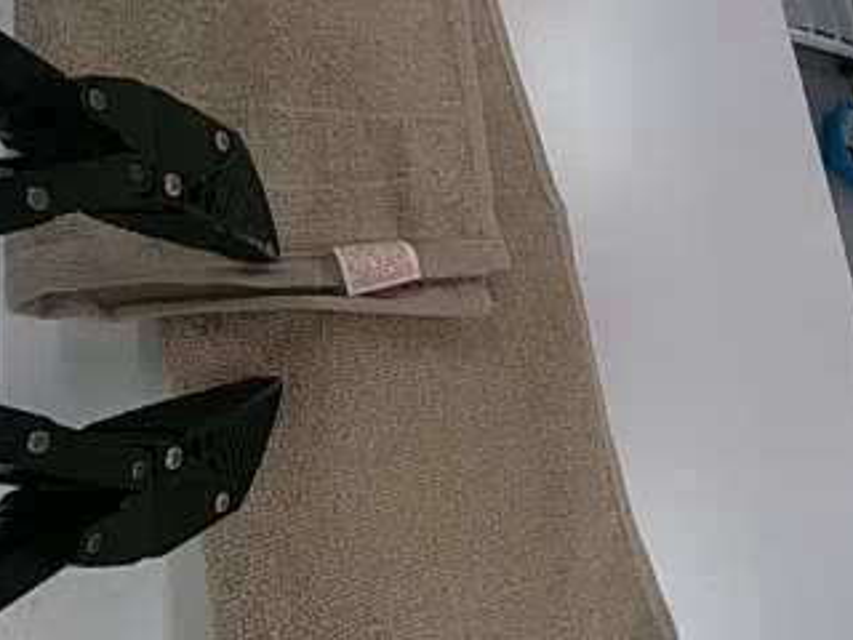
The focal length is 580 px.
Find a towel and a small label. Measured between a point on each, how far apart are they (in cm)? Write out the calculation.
Towel: pixel (339, 81), depth ≈ 23.6 cm
Small label: pixel (379, 265), depth ≈ 22.2 cm
Gap in the image plane ≈ 7.9 cm
Depth gap = 23.6 − 22.2 = 1.4 cm
Distance = √(gap in the image plane² + depth gap²) = √(7.9² + 1.4²) = 8.0 cm
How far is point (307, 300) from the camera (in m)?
0.210
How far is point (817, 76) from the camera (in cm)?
185.1
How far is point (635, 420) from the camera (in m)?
0.267
